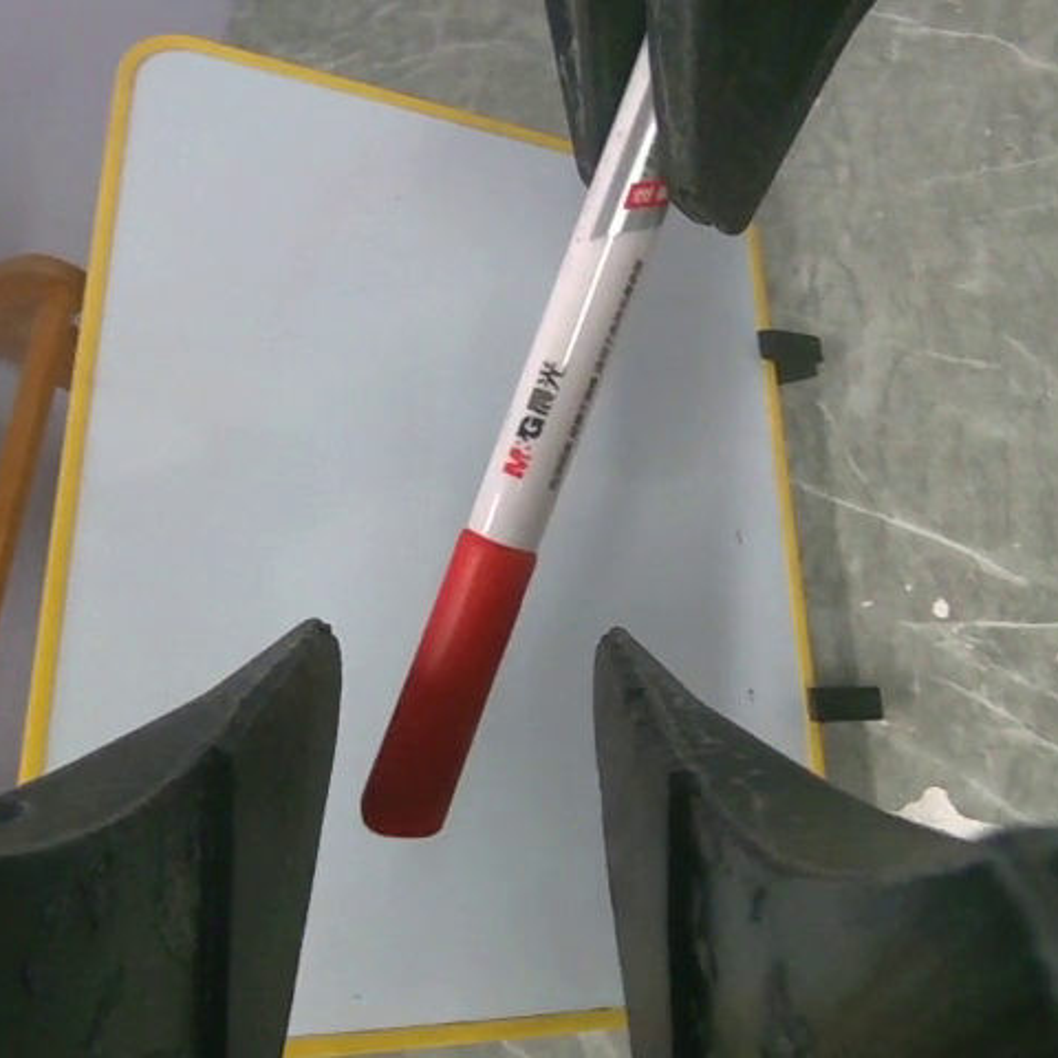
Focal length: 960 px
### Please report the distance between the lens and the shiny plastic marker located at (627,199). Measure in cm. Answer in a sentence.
From the viewpoint of this photo, the shiny plastic marker located at (627,199) is 11.6 centimeters away.

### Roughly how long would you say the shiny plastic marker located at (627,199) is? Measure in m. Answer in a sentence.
Measured along its longest side, the shiny plastic marker located at (627,199) is about 0.095 meters.

